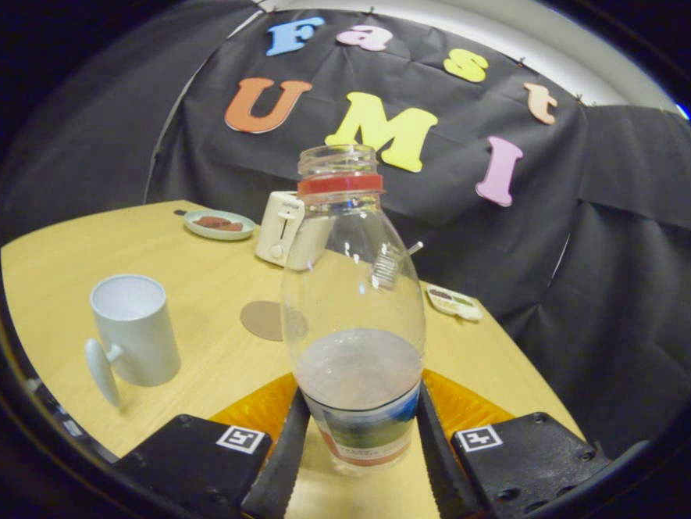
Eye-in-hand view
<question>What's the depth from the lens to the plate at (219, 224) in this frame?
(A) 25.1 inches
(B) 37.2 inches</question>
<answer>A</answer>
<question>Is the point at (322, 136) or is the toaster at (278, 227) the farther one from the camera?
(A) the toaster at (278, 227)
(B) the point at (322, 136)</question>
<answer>B</answer>
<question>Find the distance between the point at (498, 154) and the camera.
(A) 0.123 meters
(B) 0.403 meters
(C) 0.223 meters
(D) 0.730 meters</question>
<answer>D</answer>
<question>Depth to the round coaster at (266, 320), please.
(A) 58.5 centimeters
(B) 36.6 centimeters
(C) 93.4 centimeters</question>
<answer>B</answer>
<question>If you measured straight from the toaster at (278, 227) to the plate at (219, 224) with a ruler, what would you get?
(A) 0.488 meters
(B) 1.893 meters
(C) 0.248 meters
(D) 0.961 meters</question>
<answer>C</answer>
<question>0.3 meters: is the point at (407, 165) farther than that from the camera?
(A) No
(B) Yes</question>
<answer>B</answer>
